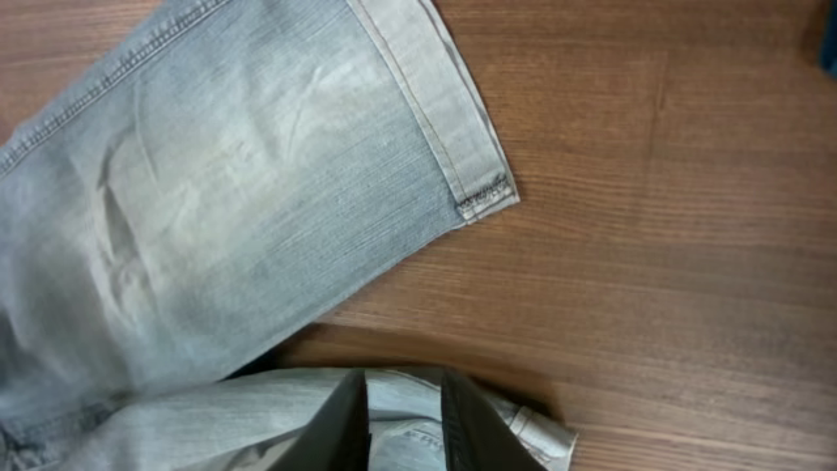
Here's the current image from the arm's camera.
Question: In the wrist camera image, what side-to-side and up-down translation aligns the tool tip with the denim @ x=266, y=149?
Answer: Left: 97 mm / up: 7 mm

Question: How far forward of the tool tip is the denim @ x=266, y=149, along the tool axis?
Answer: Around 198 mm

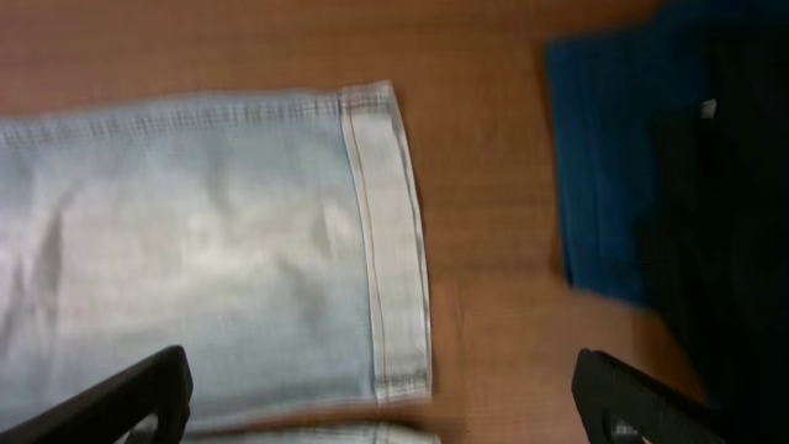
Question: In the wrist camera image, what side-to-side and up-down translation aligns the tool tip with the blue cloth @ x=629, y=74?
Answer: Right: 150 mm / up: 51 mm

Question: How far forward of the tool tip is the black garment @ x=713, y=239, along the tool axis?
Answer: Around 121 mm

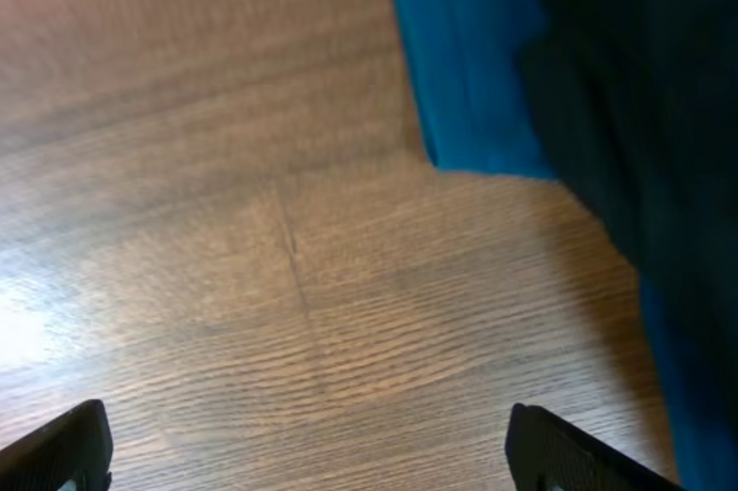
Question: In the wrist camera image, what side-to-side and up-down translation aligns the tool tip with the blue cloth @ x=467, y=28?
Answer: Right: 60 mm / up: 75 mm

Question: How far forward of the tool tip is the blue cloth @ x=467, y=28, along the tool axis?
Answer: Around 142 mm

